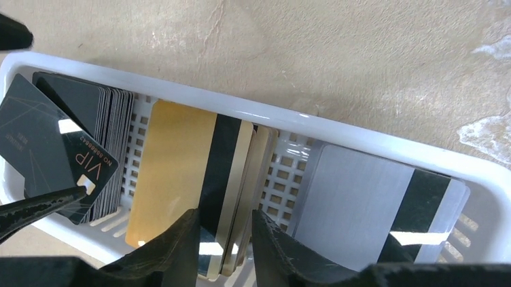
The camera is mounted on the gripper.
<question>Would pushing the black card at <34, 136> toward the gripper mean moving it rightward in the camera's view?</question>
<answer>yes</answer>
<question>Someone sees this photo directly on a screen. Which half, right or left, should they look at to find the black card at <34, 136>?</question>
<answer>left</answer>
